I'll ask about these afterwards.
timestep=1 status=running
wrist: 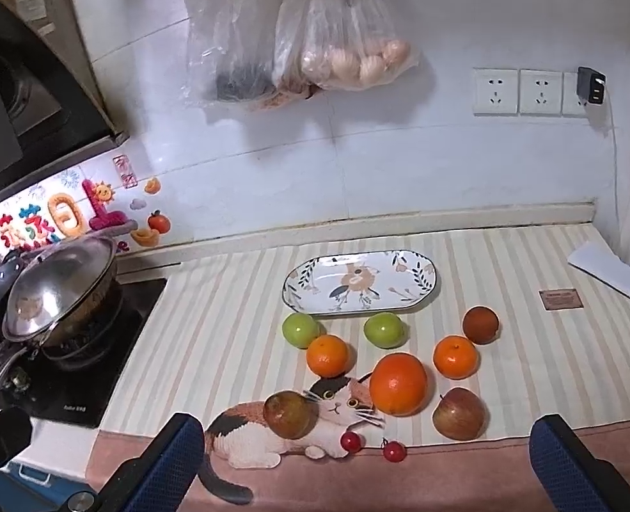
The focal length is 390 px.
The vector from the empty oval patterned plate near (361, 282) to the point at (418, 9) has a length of 50.7 cm.
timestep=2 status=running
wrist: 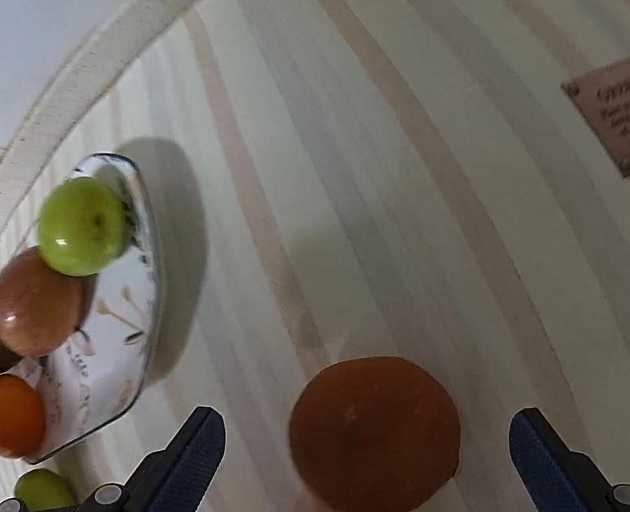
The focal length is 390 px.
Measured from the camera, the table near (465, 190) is 14.5 cm away.
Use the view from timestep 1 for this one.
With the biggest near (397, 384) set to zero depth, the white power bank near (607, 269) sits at 12.5 cm.
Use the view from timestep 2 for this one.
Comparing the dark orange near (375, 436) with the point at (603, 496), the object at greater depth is the dark orange near (375, 436).
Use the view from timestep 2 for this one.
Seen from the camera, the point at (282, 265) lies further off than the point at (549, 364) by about 5.2 cm.
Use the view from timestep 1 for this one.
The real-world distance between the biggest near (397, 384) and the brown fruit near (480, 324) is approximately 16.9 cm.
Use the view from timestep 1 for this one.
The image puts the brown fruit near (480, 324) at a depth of 54.3 cm.
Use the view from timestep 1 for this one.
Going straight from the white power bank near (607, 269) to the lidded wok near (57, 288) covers 106.4 cm.
